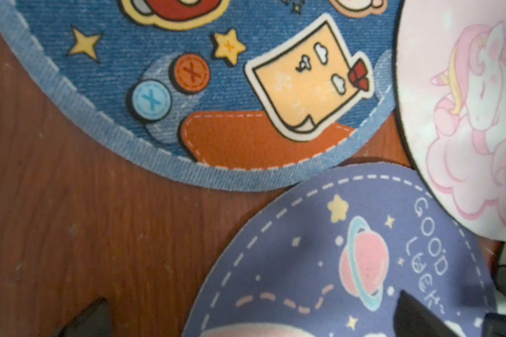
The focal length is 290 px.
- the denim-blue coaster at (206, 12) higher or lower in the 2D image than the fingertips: higher
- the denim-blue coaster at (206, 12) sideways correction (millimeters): 18 left
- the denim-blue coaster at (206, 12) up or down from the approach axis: up
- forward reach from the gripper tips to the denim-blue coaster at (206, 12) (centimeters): 5.2
